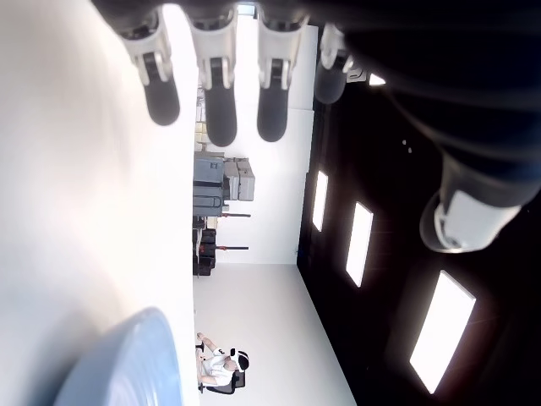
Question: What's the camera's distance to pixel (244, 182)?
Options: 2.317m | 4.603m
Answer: 4.603m

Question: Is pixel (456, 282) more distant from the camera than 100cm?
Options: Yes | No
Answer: Yes

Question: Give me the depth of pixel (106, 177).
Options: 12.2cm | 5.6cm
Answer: 12.2cm

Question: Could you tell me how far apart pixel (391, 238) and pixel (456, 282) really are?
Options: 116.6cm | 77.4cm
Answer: 116.6cm

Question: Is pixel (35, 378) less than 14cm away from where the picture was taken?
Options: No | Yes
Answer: Yes

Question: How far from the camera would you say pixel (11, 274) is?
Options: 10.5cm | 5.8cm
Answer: 5.8cm

